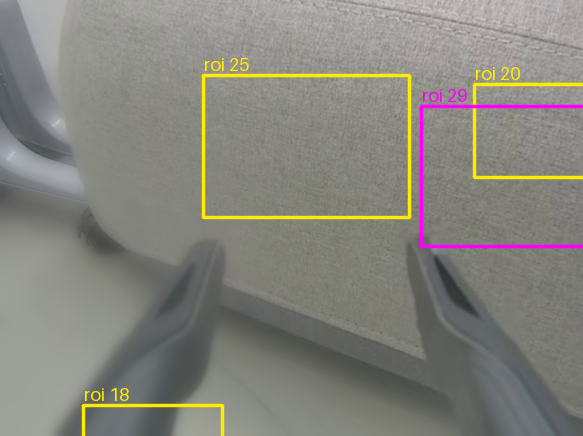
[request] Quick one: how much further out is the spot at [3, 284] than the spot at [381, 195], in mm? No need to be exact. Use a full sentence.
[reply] The range offset of the spot at [3, 284] beyond the spot at [381, 195] is 276 millimetres.
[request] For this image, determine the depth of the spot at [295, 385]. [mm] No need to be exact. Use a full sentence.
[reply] The z-distance from the camera to the spot at [295, 385] is 448 millimetres.
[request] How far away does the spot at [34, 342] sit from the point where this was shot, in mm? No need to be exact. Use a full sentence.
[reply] The range from the camera to the spot at [34, 342] is 488 millimetres.
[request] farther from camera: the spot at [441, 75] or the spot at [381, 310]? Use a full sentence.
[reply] For the spot at [441, 75] versus the spot at [381, 310], the deeper object is the spot at [381, 310].
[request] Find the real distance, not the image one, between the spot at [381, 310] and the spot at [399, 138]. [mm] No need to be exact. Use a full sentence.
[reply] The spot at [399, 138] lies at a distance from the spot at [381, 310] of about 127 millimetres.
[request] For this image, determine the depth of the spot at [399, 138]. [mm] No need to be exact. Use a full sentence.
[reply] The spot at [399, 138] has a depth from the camera of 244 millimetres.
